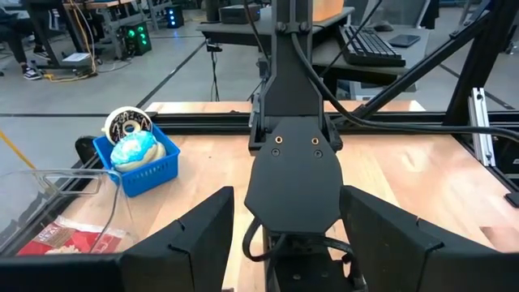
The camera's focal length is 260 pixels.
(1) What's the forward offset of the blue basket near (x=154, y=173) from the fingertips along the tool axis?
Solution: About 0.299 metres along the axis.
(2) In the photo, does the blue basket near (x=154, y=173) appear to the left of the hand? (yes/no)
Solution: Yes.
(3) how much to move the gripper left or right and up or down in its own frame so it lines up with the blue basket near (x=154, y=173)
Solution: The gripper should go 0.190 metres left and 0.133 metres down.
